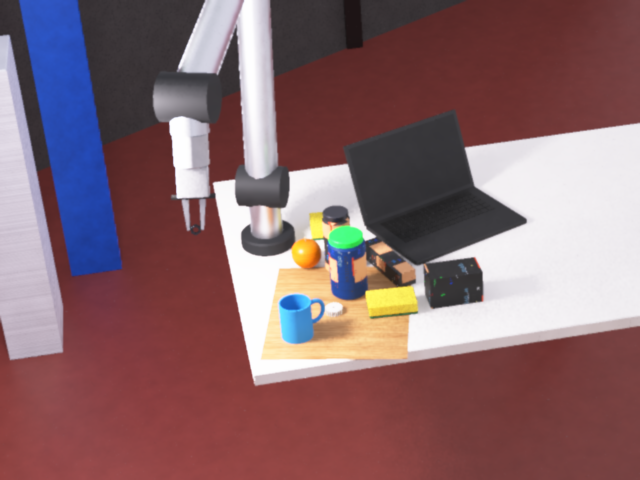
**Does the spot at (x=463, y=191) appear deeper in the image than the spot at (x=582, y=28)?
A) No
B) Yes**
A)

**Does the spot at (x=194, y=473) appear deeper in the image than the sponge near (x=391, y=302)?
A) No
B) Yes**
B)

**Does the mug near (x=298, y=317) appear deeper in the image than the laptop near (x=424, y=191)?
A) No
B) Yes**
A)

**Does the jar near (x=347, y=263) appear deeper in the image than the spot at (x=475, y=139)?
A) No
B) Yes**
A)

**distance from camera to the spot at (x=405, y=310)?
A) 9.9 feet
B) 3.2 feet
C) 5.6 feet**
A)

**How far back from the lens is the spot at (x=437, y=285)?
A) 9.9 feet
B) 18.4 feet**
A)

